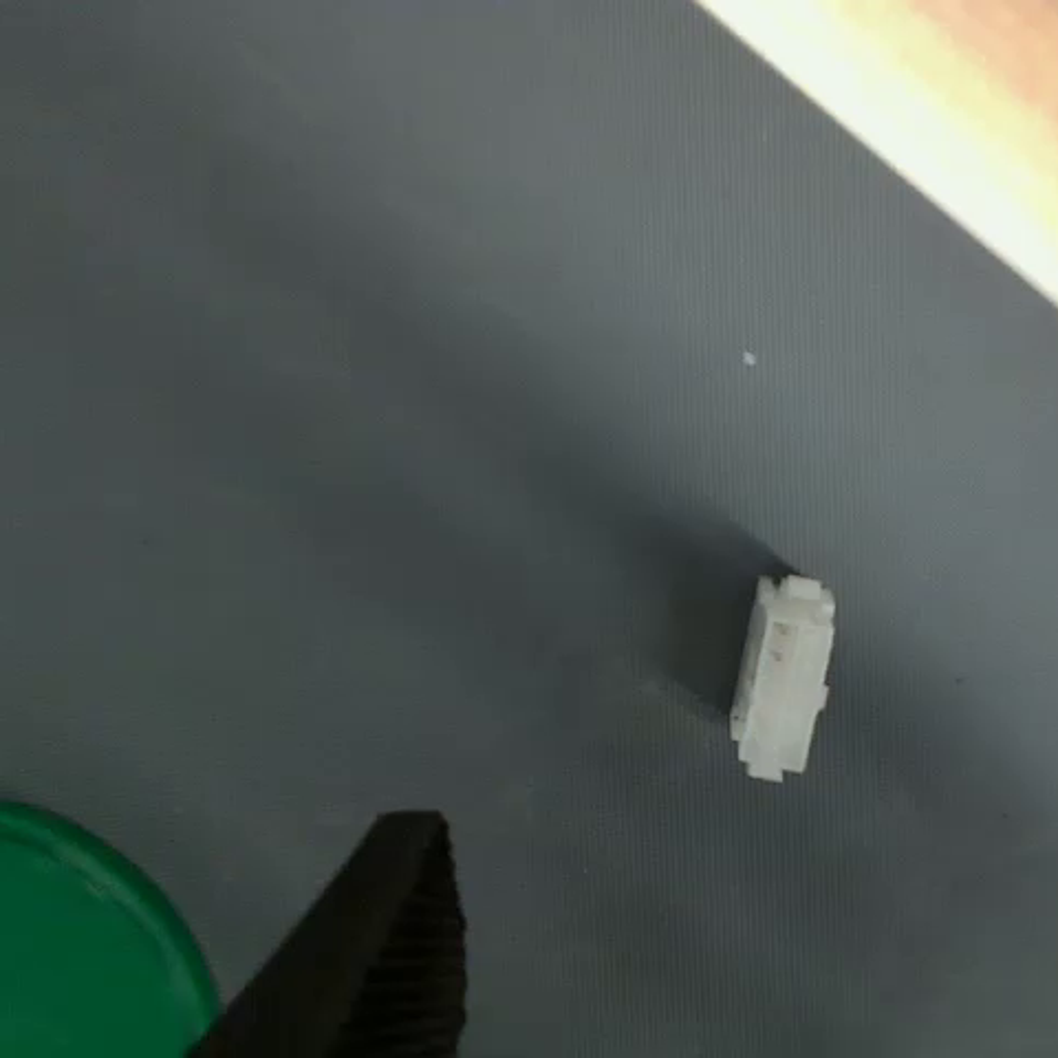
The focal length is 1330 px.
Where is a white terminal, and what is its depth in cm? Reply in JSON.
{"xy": [787, 679], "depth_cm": 20.0}
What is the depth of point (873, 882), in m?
0.23
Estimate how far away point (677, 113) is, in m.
0.21
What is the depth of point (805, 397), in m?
0.22
